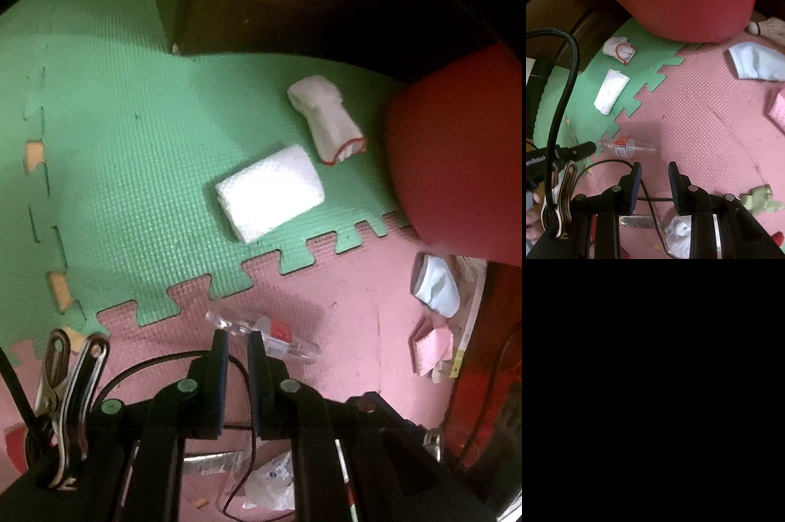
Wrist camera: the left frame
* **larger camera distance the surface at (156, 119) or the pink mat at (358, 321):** the pink mat at (358, 321)
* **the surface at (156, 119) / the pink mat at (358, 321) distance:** 25.9cm
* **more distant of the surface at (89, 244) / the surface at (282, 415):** the surface at (89, 244)
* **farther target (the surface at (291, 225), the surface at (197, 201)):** the surface at (291, 225)
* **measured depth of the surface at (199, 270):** 17.6cm
